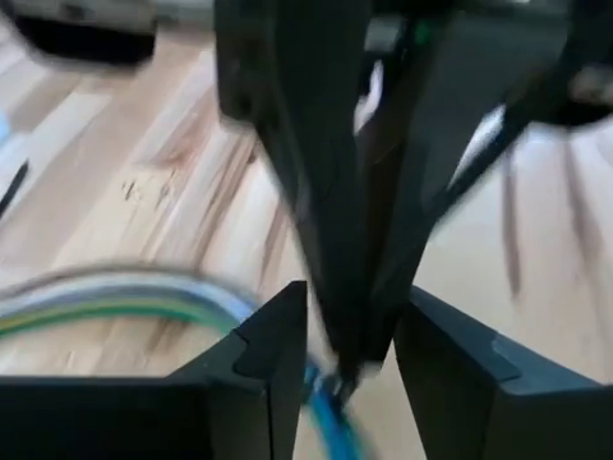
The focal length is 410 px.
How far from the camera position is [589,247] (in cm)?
19.4

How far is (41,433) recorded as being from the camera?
3.5cm

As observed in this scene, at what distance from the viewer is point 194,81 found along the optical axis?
1.082ft

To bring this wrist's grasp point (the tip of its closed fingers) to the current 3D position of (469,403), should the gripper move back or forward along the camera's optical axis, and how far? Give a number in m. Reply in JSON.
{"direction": "back", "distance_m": 0.049}

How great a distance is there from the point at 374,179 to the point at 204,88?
0.25 meters

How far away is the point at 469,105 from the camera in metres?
0.11

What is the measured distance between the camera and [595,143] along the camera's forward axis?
0.795ft

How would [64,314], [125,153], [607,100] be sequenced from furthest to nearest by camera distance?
[125,153] > [64,314] > [607,100]

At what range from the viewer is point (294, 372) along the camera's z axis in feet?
0.27

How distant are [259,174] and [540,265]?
0.16m

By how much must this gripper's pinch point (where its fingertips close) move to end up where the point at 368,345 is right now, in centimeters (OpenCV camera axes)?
(0.7, 1.1, 0.1)

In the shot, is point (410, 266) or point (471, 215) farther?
point (471, 215)

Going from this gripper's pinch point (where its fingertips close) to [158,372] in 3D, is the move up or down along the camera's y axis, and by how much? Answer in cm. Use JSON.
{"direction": "down", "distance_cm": 4.3}

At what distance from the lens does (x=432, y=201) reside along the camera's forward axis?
0.11 meters

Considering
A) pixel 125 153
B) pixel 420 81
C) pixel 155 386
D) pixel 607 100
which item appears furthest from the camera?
pixel 125 153

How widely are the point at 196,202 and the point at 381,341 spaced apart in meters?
0.16

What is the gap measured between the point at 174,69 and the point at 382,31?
27.9cm

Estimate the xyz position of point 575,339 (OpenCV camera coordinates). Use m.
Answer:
(0.109, 0.044, 0.167)

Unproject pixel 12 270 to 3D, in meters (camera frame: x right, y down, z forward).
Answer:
(-0.156, 0.021, 0.216)

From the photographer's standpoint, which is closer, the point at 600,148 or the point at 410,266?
the point at 410,266

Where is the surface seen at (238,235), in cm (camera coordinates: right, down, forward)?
(-3.6, 0.3, 21.9)

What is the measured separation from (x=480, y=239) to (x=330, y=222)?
0.403ft

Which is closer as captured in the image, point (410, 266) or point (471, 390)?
point (471, 390)

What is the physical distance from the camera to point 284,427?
2.92 inches

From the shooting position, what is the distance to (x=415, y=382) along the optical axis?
8.0 centimetres

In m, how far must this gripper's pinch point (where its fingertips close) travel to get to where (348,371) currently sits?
0.02

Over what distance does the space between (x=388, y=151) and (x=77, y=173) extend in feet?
0.75
